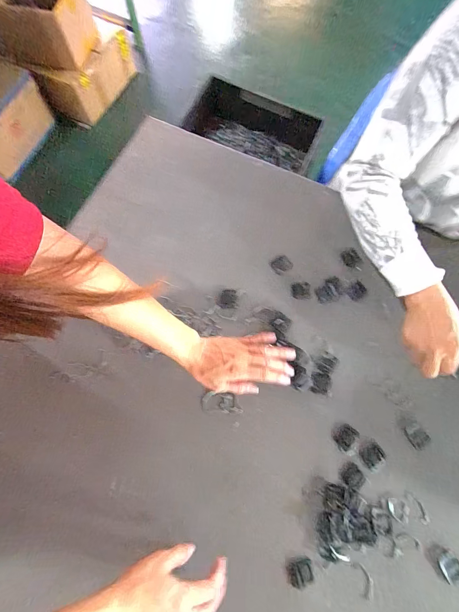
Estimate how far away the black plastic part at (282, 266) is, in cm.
53.8
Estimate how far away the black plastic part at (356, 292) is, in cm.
52.9
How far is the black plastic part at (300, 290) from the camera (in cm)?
52.4
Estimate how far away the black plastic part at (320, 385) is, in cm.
48.0
